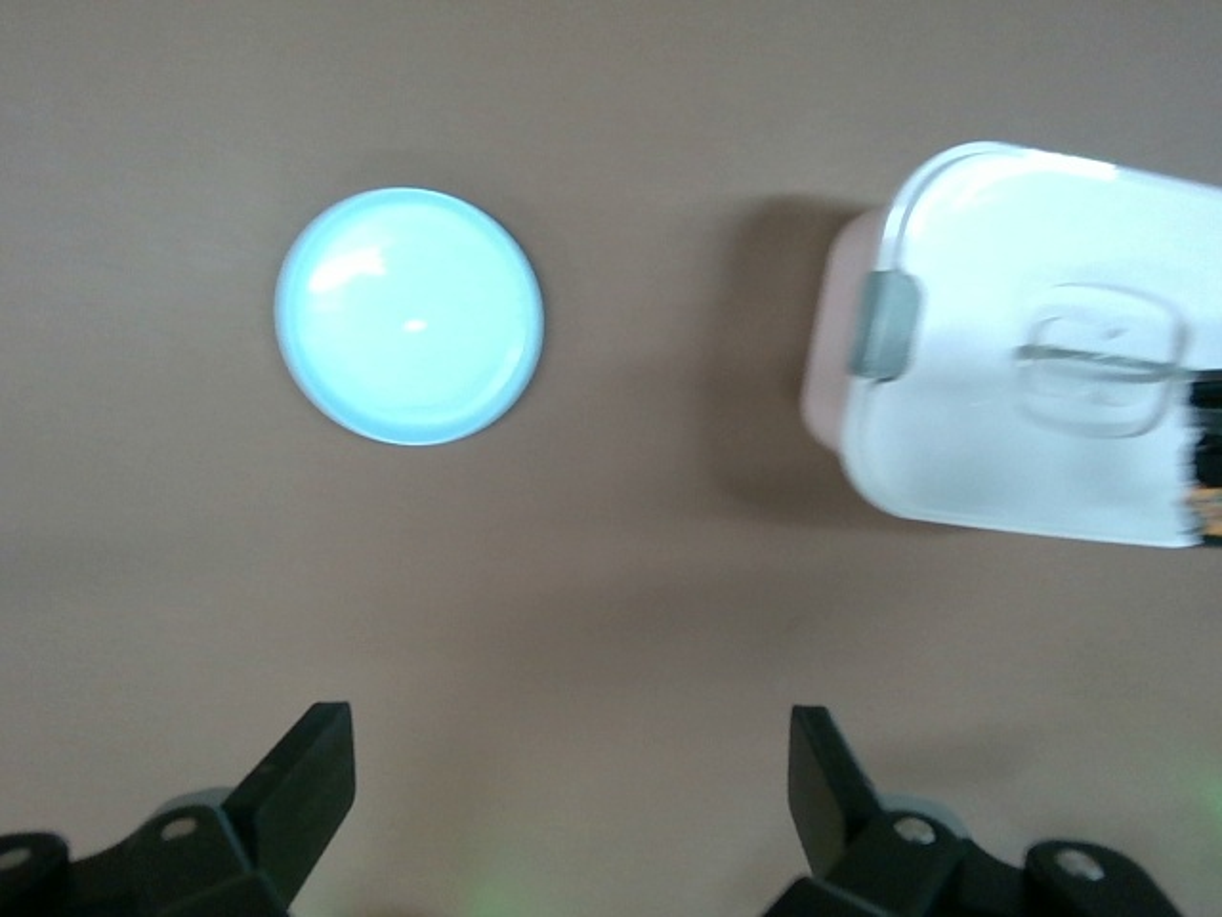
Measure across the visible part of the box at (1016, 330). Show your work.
Actual size ≈ 24.2 cm
Endpoints: (995, 530), (1037, 149)
Size in the image = √((1037 − 995)² + (530 − 149)²) = 383 px
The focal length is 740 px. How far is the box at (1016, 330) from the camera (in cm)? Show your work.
Distance from the camera = focal length × actual size / size in the image = 740 × 24.2 / 383 = 46.8 cm
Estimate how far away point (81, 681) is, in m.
0.579
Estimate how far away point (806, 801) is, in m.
0.137
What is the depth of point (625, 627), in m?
0.638
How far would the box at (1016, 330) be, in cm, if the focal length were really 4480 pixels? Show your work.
Distance from the camera = focal length × actual size / size in the image = 4480 × 24.2 / 383 = 283.1 cm
